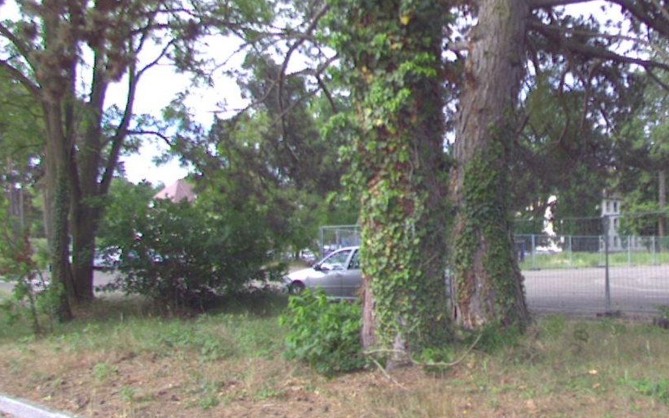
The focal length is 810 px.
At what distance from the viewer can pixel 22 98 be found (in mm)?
16269

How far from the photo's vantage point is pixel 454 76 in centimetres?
792

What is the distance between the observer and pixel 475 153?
9.55 meters

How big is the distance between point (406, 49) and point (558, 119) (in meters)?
7.57

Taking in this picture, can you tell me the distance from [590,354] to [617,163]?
6418 millimetres

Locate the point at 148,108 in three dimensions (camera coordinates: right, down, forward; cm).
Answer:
(-385, -207, 1819)

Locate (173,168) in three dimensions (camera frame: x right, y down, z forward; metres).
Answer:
(-3.20, -0.81, 17.41)

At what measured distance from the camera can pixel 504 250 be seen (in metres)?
9.19

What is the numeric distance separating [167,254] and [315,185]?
3491 mm

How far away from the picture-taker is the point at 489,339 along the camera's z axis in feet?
25.6

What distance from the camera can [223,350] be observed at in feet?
30.3

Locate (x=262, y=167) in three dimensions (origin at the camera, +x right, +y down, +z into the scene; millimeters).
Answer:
(-1187, -709, 14549)

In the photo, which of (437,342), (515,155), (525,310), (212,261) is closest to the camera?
(437,342)

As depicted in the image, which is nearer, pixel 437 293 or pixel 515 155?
pixel 437 293

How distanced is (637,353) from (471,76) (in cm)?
359

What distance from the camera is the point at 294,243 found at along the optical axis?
16906 mm

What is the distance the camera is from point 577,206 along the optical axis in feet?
54.4

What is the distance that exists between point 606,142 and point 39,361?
9.33 meters

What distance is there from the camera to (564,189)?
17070 mm

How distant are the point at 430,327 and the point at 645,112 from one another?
39.0 feet

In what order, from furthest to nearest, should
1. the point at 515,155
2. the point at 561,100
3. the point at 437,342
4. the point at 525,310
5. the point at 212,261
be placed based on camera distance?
the point at 212,261
the point at 561,100
the point at 515,155
the point at 525,310
the point at 437,342

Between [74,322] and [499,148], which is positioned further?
[74,322]

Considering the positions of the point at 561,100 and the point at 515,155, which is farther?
the point at 561,100
